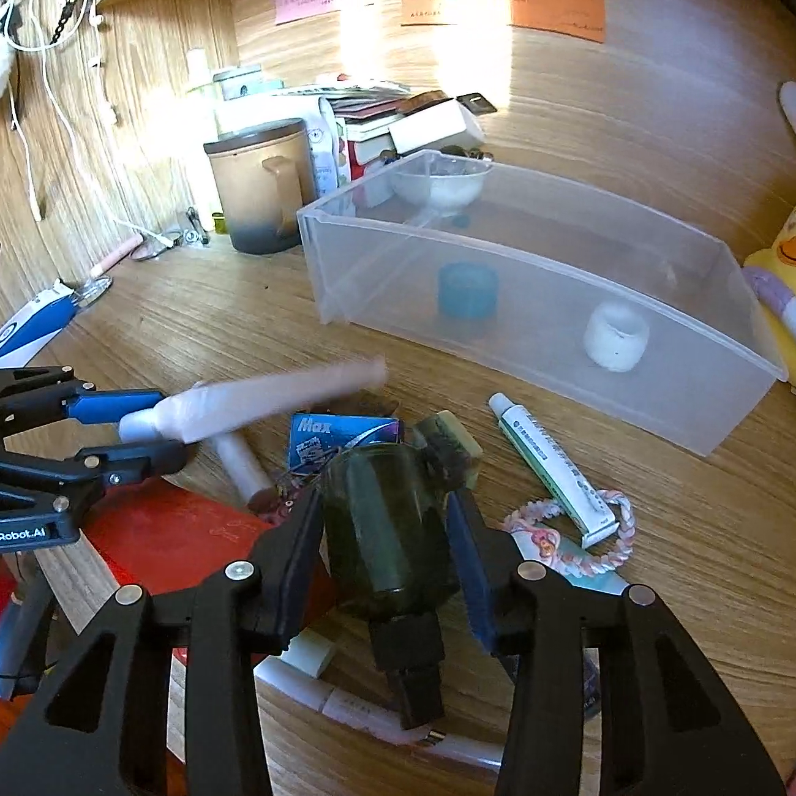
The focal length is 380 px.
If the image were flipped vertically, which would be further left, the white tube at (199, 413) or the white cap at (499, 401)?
the white tube
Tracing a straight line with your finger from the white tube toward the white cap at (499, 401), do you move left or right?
right
